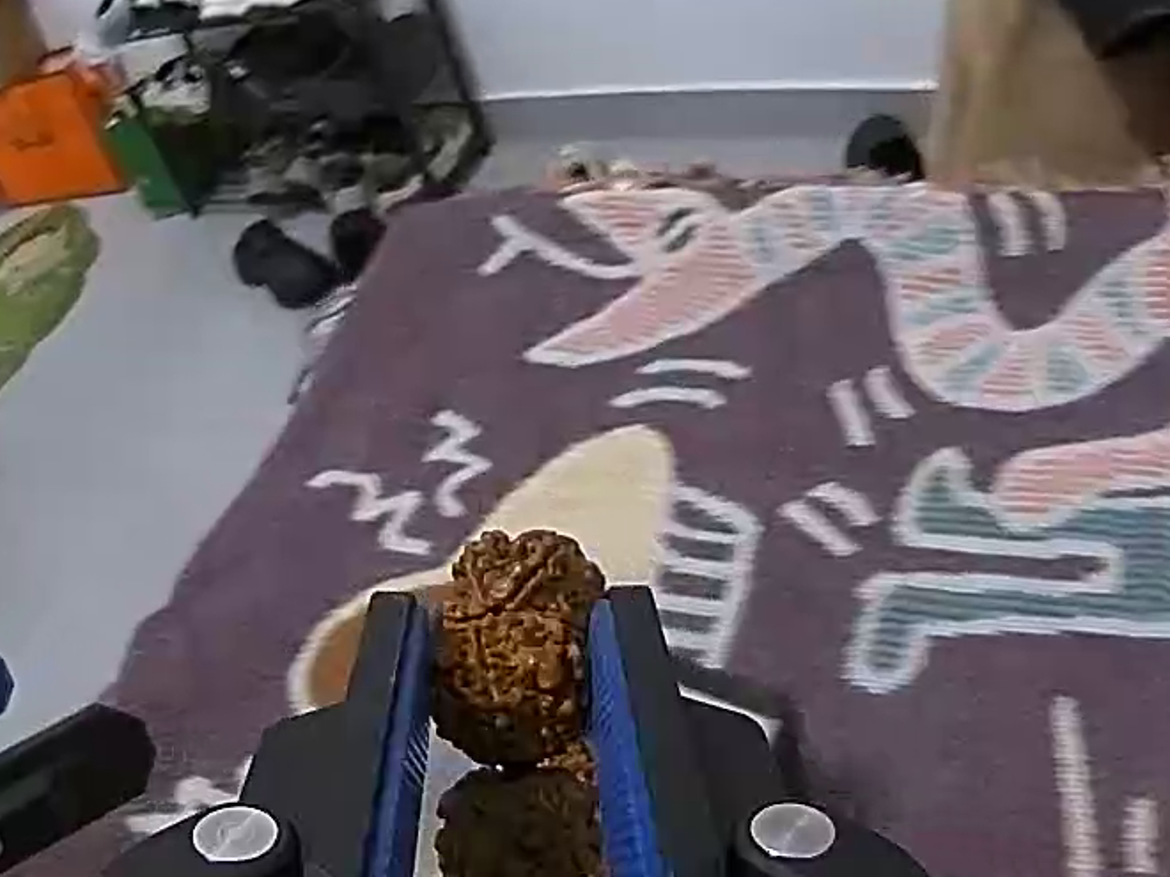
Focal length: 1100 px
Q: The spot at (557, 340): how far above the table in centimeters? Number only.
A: 0.0
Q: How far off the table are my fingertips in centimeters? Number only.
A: 18.8
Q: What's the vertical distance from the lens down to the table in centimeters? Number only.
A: 29.7
